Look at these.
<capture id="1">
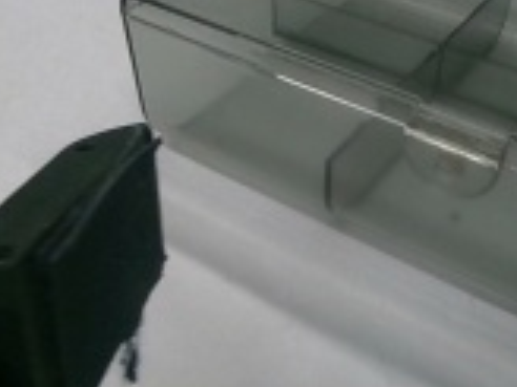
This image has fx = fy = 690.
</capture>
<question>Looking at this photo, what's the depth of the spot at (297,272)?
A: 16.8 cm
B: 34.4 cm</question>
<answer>A</answer>
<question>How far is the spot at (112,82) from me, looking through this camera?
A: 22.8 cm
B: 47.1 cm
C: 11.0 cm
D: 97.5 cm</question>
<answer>A</answer>
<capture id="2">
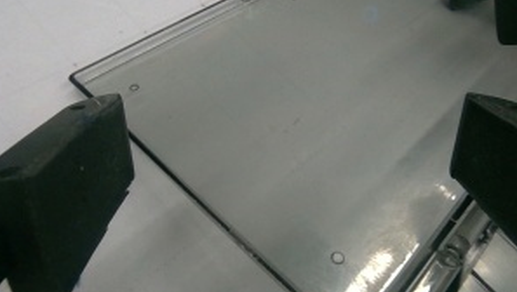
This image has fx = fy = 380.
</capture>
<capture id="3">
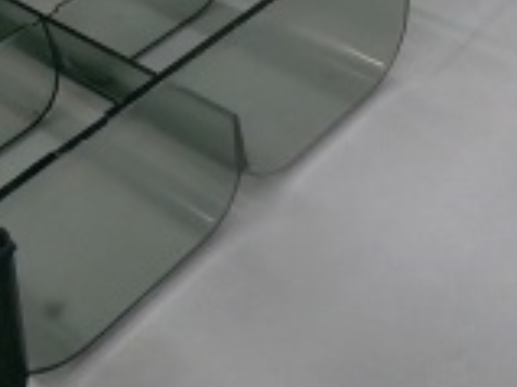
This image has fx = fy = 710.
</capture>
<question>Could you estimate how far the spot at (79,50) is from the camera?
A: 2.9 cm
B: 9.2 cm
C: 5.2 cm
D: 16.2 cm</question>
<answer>D</answer>
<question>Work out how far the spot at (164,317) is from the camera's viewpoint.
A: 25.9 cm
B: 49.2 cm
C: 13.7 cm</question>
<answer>C</answer>
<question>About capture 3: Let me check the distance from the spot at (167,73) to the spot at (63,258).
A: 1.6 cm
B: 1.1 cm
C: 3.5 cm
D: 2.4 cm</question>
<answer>C</answer>
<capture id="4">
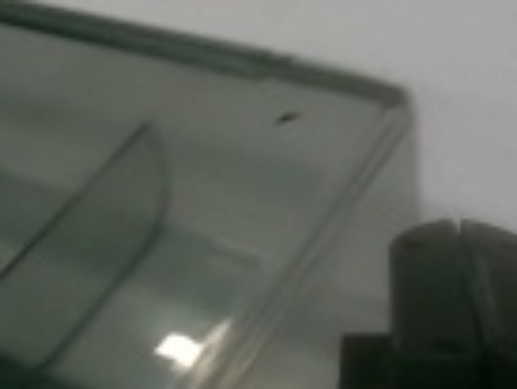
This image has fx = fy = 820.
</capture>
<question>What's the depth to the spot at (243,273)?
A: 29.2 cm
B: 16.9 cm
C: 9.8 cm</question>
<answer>B</answer>
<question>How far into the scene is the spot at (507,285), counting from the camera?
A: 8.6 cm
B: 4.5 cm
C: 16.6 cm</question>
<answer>A</answer>
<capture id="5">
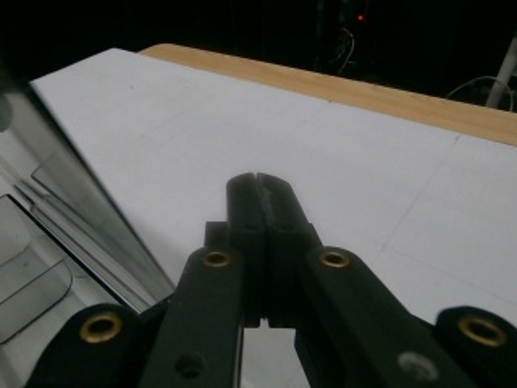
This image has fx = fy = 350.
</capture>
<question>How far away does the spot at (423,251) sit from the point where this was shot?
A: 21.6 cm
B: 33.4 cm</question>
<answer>A</answer>
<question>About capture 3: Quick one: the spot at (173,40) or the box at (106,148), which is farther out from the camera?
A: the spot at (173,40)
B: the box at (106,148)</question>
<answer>A</answer>
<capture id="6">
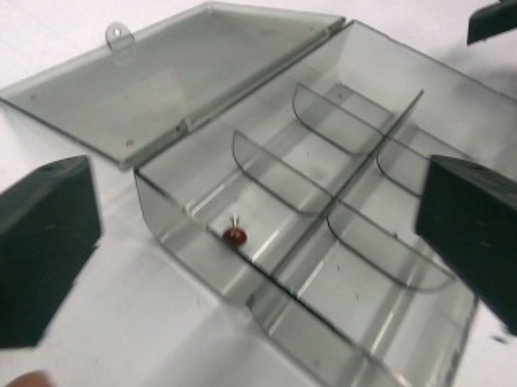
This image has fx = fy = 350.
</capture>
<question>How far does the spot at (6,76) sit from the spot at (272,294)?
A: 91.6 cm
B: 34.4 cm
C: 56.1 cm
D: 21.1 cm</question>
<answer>D</answer>
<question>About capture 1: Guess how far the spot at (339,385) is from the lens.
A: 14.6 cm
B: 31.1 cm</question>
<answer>A</answer>
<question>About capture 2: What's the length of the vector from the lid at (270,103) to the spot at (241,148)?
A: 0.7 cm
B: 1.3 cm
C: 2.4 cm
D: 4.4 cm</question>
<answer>C</answer>
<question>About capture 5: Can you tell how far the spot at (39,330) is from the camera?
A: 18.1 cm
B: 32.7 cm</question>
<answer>A</answer>
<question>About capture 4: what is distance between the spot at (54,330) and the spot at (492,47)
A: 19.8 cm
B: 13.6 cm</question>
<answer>B</answer>
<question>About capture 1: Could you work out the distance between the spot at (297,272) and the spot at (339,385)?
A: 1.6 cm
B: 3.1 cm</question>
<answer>B</answer>
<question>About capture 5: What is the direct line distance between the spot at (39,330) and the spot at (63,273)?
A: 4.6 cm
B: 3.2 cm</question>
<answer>B</answer>
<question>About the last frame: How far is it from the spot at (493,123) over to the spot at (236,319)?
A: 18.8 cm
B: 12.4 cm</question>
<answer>A</answer>
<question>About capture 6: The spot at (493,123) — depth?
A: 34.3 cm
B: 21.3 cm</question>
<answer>B</answer>
